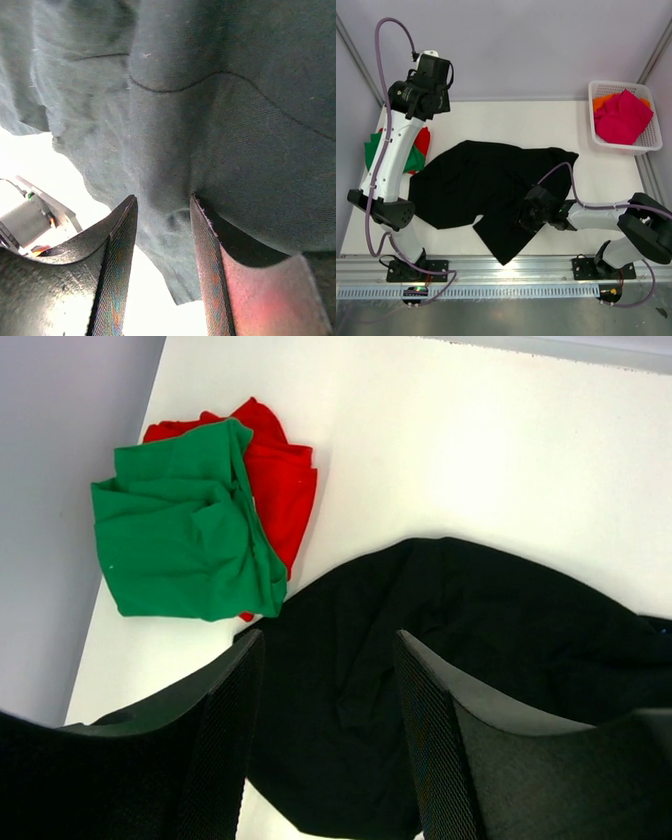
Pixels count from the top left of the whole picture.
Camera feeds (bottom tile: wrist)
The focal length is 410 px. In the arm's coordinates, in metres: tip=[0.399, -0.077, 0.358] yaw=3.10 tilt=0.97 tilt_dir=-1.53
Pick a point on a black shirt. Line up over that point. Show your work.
Black shirt: at (473, 641)
Going straight down, the gripper lands at: (366, 631)
Error right in the picture ≈ 0.119 m
Error up in the picture ≈ -0.011 m
Picture right, in the arm's axes = (cos(yaw), sin(yaw)) = (cos(3.10), sin(3.10)) = (-0.999, 0.042)
Picture up, in the arm's axes = (-sin(yaw), cos(yaw)) = (-0.042, -0.999)
Move = error right × picture right + error up × picture up = 0.119 × (-0.999, 0.042) + (-0.011) × (-0.042, -0.999) = (-0.118, 0.016) m
Goal = tip + move = (0.399, -0.077) + (-0.118, 0.016) = (0.281, -0.061) m
Length of the move = √((-0.118)² + 0.016²) = 0.119 m
Already lined up (within 0.02 m)? 0.119 ≥ 0.02, so no
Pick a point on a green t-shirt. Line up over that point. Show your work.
Green t-shirt: at (184, 537)
Going straight down, the gripper lands at: (366, 631)
Error right in the picture ≈ -0.201 m
Error up in the picture ≈ 0.107 m
Picture right, in the arm's axes = (cos(yaw), sin(yaw)) = (cos(3.10), sin(3.10)) = (-0.999, 0.042)
Picture up, in the arm's axes = (-sin(yaw), cos(yaw)) = (-0.042, -0.999)
Move = error right × picture right + error up × picture up = -0.201 × (-0.999, 0.042) + 0.107 × (-0.042, -0.999) = (0.196, -0.115) m
Goal = tip + move = (0.399, -0.077) + (0.196, -0.115) = (0.595, -0.192) m
Length of the move = √(0.196² + (-0.115)²) = 0.227 m
Already lined up (within 0.02 m)? 0.227 ≥ 0.02, so no
